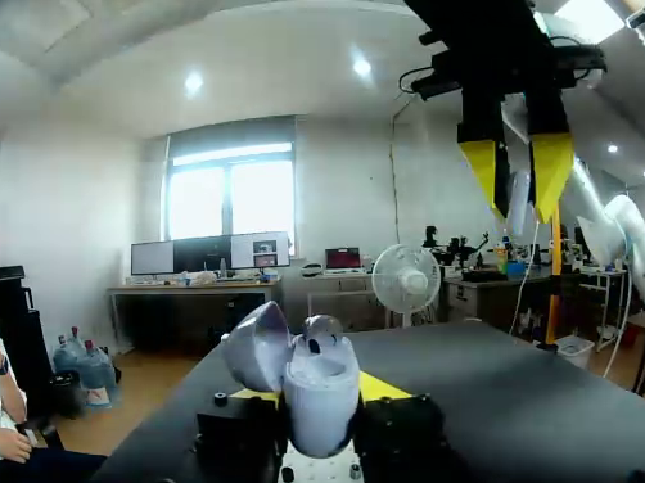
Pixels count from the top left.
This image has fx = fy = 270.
Input: Can you tell me whether pixel (172, 283) or pixel (373, 238) is closer to the camera?
Output: pixel (172, 283)
Input: the depth at pixel (149, 198) (m)?
Output: 2.76 m
Input: Tell me the distance between the camera and pixel (309, 238). Answer in m.
Output: 2.85 m
Input: How far into the scene is pixel (113, 174), counting from the camera (m)?
Output: 2.19 m
